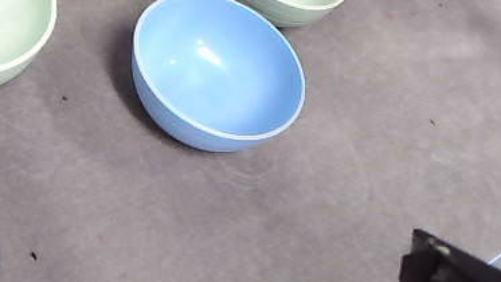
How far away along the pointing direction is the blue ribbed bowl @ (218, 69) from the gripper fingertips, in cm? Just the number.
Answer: 37.6
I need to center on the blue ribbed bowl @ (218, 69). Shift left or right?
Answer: right
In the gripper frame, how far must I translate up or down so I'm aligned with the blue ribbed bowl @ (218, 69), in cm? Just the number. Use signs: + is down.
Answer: 5.8
